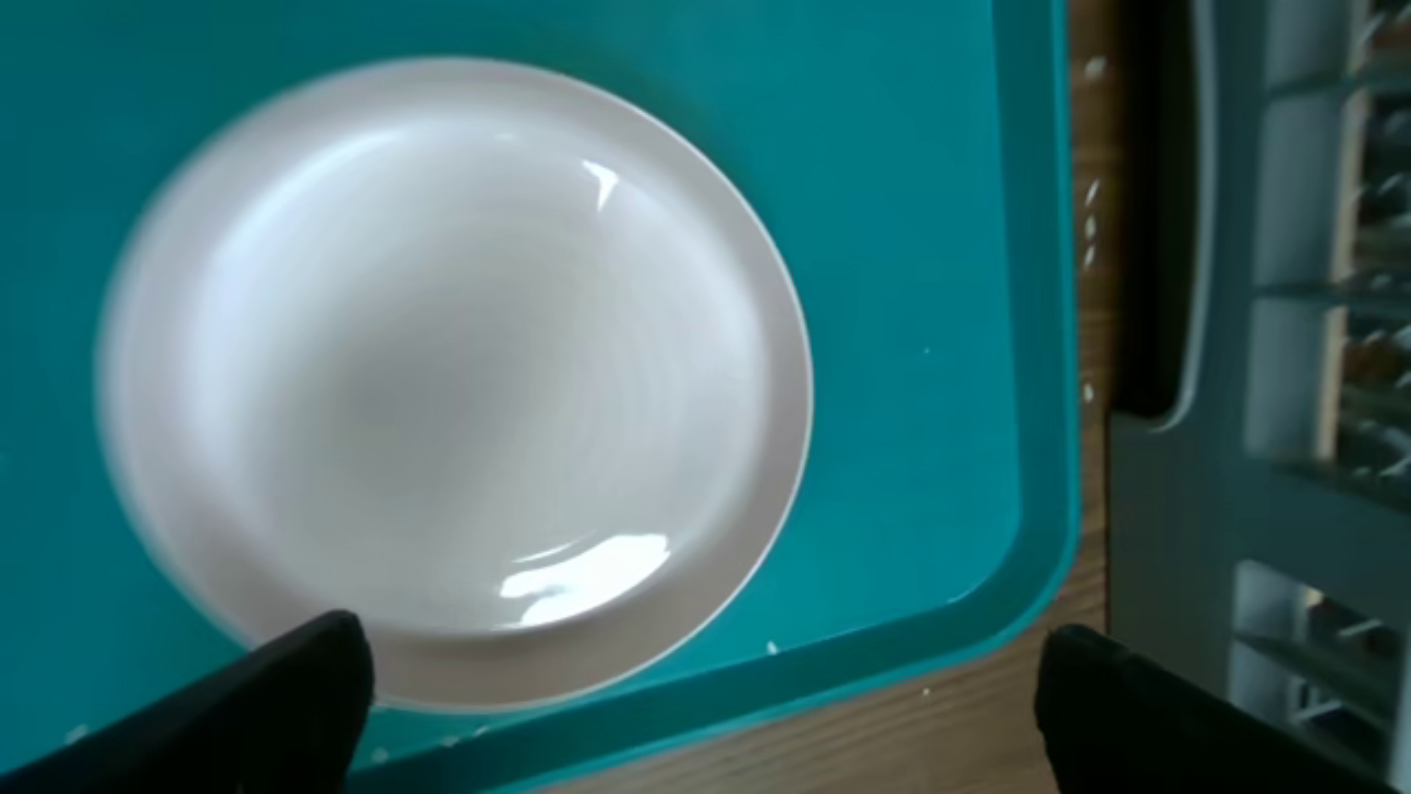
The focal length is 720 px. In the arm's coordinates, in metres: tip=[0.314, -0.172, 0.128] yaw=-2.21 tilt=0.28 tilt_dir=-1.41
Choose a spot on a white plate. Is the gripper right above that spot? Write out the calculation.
White plate: at (457, 376)
Spot straight below the gripper: (619, 400)
Offset right in the image ≈ -0.047 m
Offset up in the image ≈ 0.010 m
Image right, in the arm's axes = (cos(yaw), sin(yaw)) = (cos(-2.21), sin(-2.21)) = (-0.597, -0.803)
Image up, in the arm's axes = (-sin(yaw), cos(yaw)) = (0.803, -0.597)
Move = offset right × image right + offset up × image up = -0.047 × (-0.597, -0.803) + 0.010 × (0.803, -0.597) = (0.036, 0.032) m
Goal = tip + move = (0.314, -0.172) + (0.036, 0.032) = (0.350, -0.140) m
Length of the move = √(0.036² + 0.032²) = 0.048 m
Lined up (within 0.02 m)? 0.048 ≥ 0.02, so no
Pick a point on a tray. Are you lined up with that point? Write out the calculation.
Tray: at (874, 111)
Spot straight below the gripper: (619, 400)
Offset right in the image ≈ 0.078 m
Offset up in the image ≈ 0.086 m
Image right, in the arm's axes = (cos(yaw), sin(yaw)) = (cos(-2.21), sin(-2.21)) = (-0.597, -0.803)
Image up, in the arm's axes = (-sin(yaw), cos(yaw)) = (0.803, -0.597)
Move = offset right × image right + offset up × image up = 0.078 × (-0.597, -0.803) + 0.086 × (0.803, -0.597) = (0.022, -0.114) m
Goal = tip + move = (0.314, -0.172) + (0.022, -0.114) = (0.336, -0.286) m
Length of the move = √(0.022² + (-0.114)²) = 0.116 m
Lined up (within 0.02 m)? 0.116 ≥ 0.02, so no
